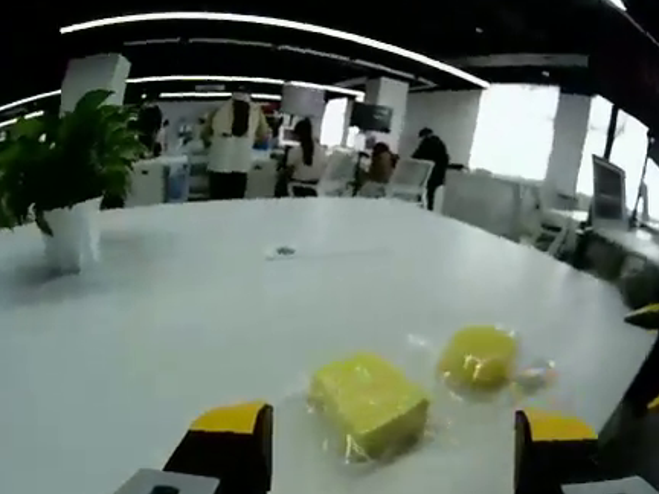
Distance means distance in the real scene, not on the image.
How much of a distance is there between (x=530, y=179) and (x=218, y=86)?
6.024m

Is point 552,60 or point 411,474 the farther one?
point 552,60

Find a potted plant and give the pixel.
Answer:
[60,166]

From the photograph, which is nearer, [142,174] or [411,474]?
[411,474]

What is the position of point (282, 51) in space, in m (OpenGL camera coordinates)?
(-0.994, 3.466, -4.988)

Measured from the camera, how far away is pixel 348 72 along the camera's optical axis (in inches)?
243.19

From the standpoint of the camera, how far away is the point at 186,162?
9.849 ft

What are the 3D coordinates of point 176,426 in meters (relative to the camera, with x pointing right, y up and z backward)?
(-0.145, -0.153, -0.233)

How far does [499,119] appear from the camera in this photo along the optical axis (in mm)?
4625

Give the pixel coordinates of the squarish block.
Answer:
[368,401]

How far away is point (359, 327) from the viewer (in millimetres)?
413

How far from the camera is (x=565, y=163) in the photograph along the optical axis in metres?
3.720

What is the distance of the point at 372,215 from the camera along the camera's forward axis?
105.2 centimetres

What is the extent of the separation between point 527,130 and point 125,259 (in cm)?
540.4

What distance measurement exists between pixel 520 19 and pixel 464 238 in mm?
3336

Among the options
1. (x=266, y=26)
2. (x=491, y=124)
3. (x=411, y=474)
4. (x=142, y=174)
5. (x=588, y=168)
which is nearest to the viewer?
(x=411, y=474)

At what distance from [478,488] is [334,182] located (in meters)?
2.909

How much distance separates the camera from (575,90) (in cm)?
337.6

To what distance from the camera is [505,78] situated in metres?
4.242
